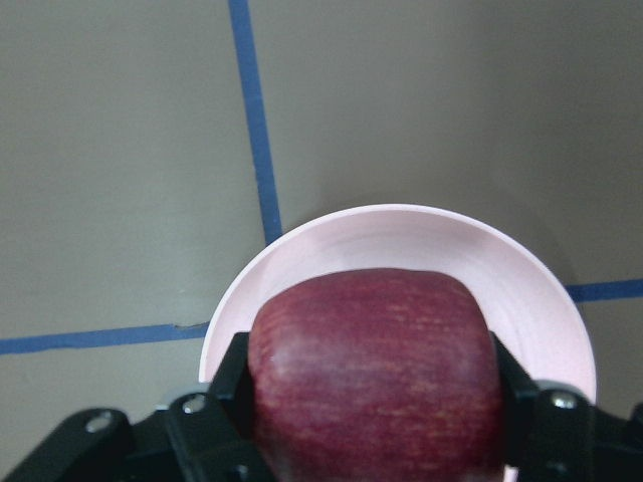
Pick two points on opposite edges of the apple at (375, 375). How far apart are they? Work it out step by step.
Real size: about 6.3 cm
Edge pixels: (251, 375), (498, 375)
Size in pixels = 498 - 251 = 247 px
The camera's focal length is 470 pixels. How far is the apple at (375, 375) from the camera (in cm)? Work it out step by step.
Depth = focal length * real size / size in pixels = 470 * 6.3 / 247 = 12.0 cm
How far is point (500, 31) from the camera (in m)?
0.23
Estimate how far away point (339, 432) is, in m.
0.11
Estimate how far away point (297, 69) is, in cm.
24.0
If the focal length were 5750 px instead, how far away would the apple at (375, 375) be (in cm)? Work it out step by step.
Depth = focal length * real size / size in pixels = 5750 * 6.3 / 247 = 146.7 cm
